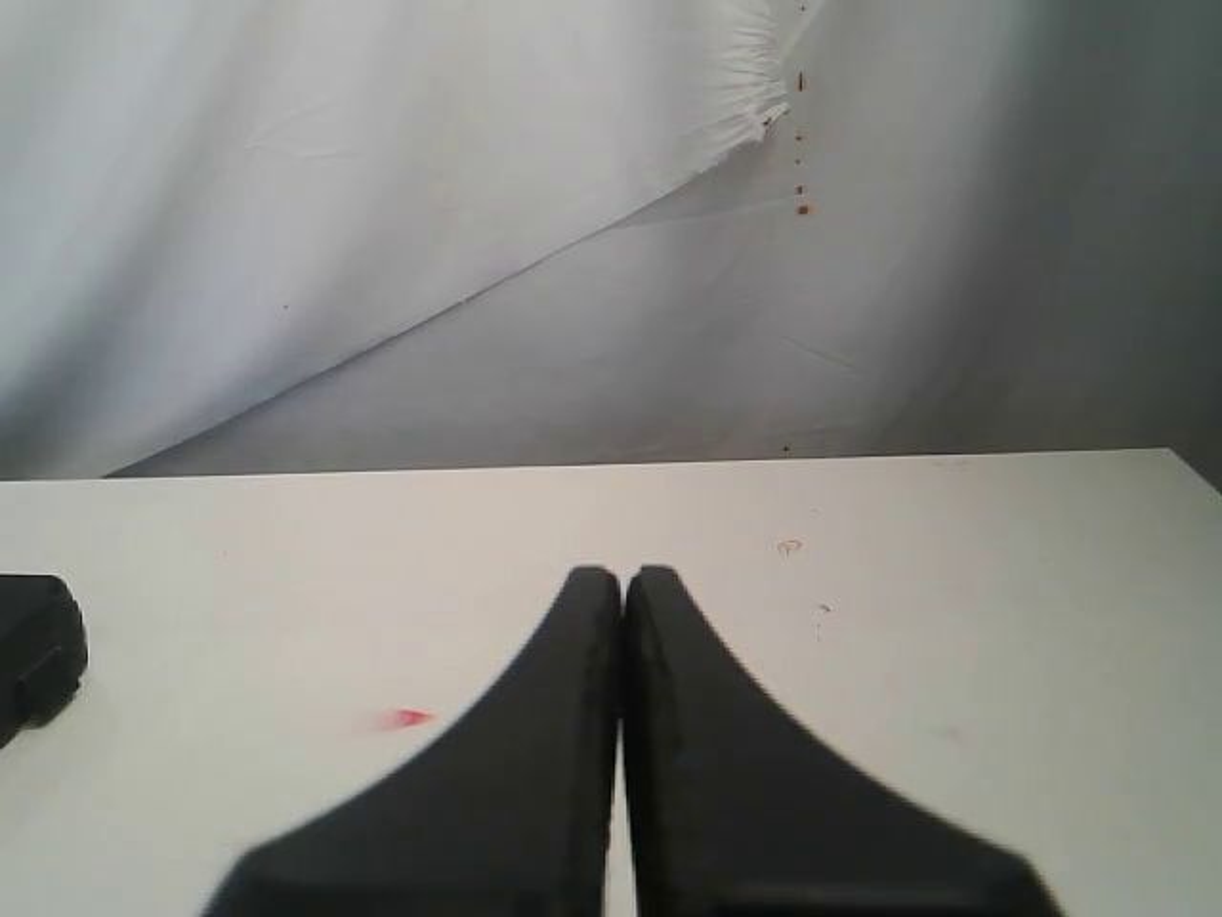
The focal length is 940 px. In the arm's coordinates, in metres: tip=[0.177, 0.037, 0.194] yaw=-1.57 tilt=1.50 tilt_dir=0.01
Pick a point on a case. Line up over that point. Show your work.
Case: pixel (37, 660)
Where the gripper would land: below the image
Gap right in the image ~ -0.269 m
Gap up in the image ~ 0.250 m
Image right, in the arm's axes = (cos(yaw), sin(yaw)) = (cos(-1.57), sin(-1.57)) = (0.001, -1.000)
Image up, in the arm's axes = (-sin(yaw), cos(yaw)) = (1.000, 0.001)
Move = gap right * image right + gap up * image up = -0.269 * (0.001, -1.000) + 0.250 * (1.000, 0.001) = (0.250, 0.269) m
Goal = tip + move = (0.177, 0.037) + (0.250, 0.269) = (0.427, 0.306) m
Length of the move = sqrt(0.250**2 + 0.269**2) = 0.367 m
Lined up already (within 0.02 m)? 0.367 >= 0.02, so no
